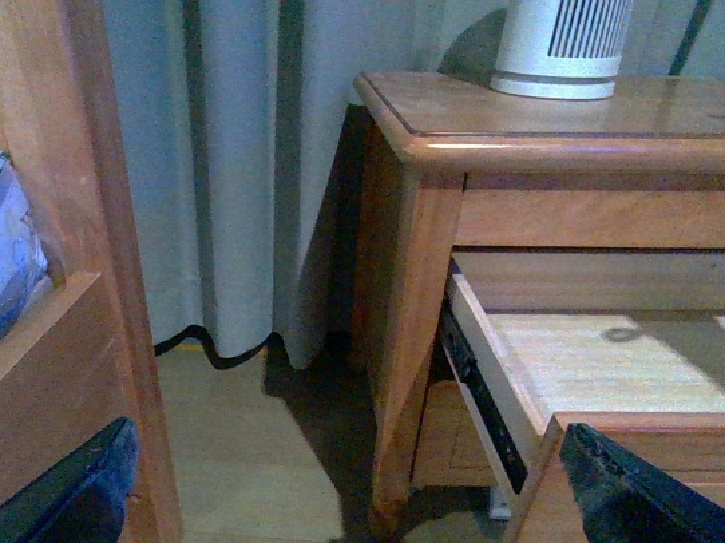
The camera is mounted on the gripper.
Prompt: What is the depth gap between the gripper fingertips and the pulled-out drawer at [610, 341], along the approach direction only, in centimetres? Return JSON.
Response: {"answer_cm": 28.5}

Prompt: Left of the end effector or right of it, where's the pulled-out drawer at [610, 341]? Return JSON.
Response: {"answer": "right"}

